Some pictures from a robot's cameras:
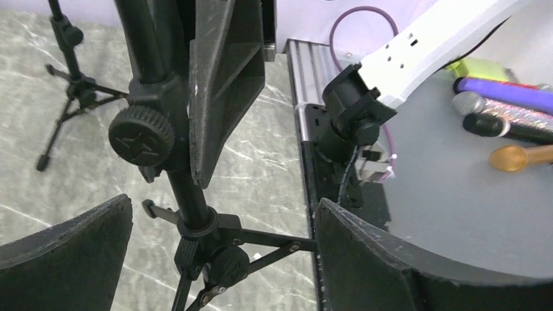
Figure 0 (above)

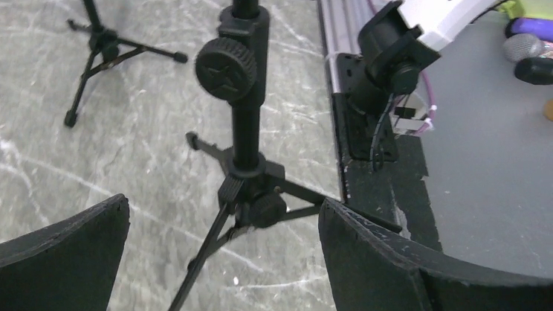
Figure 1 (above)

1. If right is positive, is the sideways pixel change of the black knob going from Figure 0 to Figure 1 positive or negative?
positive
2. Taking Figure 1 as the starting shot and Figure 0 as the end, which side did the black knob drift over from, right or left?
right
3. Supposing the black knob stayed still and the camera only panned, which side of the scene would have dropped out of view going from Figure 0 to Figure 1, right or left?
right
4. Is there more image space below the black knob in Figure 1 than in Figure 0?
yes
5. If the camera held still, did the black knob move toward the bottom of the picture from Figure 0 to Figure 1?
no
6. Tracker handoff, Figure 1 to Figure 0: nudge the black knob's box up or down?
down
